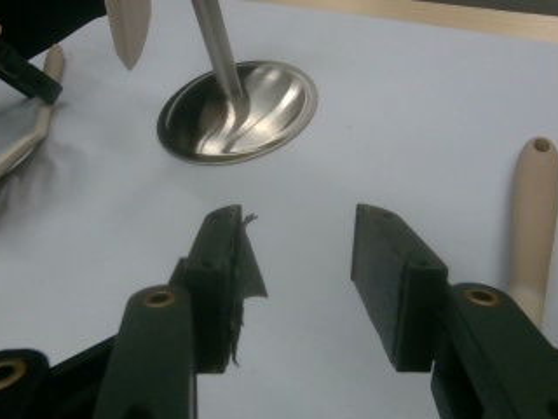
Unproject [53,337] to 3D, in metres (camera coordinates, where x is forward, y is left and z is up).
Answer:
(0.226, 0.139, -0.079)

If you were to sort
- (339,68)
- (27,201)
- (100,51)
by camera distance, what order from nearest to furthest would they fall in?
(27,201) < (339,68) < (100,51)

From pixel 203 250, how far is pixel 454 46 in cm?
35.4

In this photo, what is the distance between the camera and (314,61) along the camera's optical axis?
368 millimetres

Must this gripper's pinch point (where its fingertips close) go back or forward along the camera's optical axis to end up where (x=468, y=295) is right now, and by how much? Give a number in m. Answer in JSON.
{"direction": "back", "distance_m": 0.041}

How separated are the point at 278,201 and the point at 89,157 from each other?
18.5cm

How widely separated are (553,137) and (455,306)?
0.258m

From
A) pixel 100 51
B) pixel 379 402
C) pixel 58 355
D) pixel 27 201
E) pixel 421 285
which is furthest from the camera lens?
pixel 100 51

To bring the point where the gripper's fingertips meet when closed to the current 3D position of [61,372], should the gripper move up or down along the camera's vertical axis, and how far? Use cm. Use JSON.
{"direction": "down", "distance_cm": 1.8}

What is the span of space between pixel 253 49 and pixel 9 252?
0.970ft

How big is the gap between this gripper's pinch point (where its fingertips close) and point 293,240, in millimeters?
132

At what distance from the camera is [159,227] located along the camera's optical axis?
0.268 metres

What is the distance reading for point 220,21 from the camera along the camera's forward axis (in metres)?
0.283

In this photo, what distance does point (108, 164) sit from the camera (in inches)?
12.59

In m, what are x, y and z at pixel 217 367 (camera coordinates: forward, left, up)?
(0.076, 0.013, -0.032)

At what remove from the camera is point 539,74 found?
305 millimetres

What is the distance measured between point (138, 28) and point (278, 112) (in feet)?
0.413

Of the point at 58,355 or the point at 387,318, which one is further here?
the point at 58,355

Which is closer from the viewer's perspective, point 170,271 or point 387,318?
point 387,318

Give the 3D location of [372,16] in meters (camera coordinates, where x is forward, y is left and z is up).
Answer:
(0.403, -0.098, 0.204)

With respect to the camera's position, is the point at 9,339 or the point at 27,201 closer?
the point at 9,339

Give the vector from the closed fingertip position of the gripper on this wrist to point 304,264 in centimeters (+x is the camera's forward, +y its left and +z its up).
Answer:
(11.9, -1.1, -2.5)

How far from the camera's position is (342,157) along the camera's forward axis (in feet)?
0.925

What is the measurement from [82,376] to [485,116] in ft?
1.007

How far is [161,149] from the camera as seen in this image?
32.2cm

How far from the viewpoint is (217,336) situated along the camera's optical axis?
2.92 inches

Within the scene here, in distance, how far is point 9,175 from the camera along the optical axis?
0.333 metres
